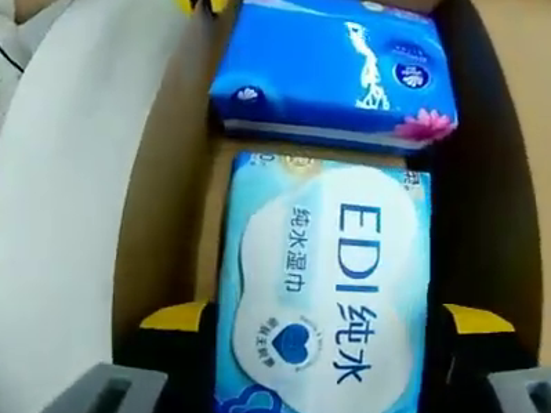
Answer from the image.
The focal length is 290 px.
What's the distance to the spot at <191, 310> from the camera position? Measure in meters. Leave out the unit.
0.100
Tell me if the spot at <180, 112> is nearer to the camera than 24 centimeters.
yes
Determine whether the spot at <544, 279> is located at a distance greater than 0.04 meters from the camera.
yes
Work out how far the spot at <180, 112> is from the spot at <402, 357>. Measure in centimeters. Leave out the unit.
13.9
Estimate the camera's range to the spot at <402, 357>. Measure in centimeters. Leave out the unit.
9.9
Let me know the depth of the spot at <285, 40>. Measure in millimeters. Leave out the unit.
138
